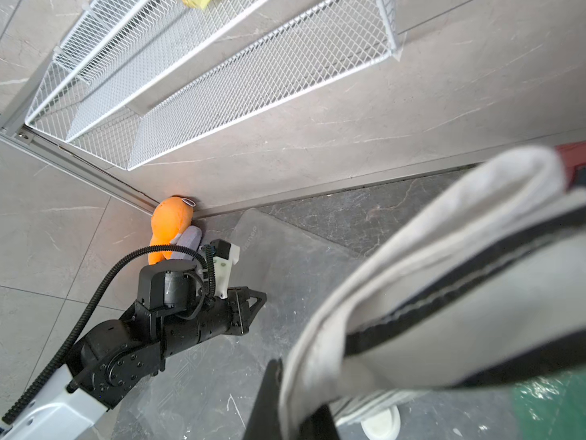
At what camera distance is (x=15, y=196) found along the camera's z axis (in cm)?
57.9

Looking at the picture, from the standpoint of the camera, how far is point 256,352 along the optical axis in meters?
0.504

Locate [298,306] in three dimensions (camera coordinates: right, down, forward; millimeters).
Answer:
(11, 147, 493)

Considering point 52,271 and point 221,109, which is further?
point 52,271

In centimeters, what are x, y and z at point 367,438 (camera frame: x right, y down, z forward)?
(10.0, 27.3, 35.8)

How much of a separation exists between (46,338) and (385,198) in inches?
30.66

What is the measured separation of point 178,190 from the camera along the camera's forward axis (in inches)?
28.62

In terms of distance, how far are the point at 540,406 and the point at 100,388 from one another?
0.469m

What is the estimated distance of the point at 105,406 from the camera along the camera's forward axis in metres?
0.287

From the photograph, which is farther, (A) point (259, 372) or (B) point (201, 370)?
(B) point (201, 370)

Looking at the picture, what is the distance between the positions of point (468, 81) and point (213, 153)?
44.4cm

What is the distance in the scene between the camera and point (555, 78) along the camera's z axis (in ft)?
1.015

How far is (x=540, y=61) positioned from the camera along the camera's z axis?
11.66 inches

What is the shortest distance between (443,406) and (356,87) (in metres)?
0.400

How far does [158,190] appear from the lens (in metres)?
0.742

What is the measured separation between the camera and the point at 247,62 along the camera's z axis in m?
0.315

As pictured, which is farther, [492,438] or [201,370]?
[201,370]
